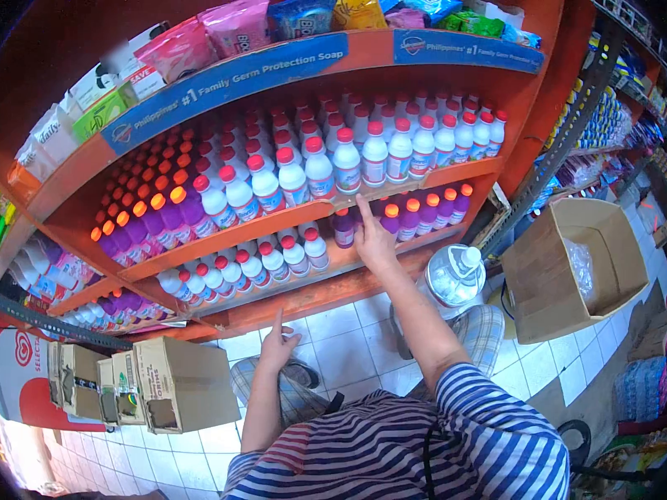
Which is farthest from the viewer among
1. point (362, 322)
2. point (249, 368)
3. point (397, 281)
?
point (362, 322)

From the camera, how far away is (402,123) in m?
0.364

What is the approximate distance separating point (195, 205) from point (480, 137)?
543 mm

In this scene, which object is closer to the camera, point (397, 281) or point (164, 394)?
point (397, 281)

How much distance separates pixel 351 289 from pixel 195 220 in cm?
67.9

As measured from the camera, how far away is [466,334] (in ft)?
1.614

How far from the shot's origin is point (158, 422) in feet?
1.663

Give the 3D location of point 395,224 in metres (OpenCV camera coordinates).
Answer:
(0.158, -0.066, 0.641)

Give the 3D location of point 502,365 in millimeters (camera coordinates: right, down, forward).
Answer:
(722, 495, 831)

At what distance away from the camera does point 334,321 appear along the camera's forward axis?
0.988 meters

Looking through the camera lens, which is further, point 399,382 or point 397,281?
point 399,382

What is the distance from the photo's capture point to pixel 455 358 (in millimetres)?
321

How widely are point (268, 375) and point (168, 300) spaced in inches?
14.39

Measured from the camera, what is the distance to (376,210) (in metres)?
0.632

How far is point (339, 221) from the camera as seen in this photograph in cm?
65.1

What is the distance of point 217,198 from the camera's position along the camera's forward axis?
0.373 m

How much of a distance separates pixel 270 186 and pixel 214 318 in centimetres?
73.6

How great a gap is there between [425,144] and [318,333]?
78.7 cm

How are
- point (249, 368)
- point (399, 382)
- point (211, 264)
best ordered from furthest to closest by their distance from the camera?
point (399, 382) > point (211, 264) > point (249, 368)

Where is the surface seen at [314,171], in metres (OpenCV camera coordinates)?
(-0.030, -0.123, 0.386)

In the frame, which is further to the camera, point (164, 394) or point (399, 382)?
point (399, 382)

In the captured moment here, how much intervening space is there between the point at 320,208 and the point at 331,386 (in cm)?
71.5

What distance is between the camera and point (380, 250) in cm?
46.1
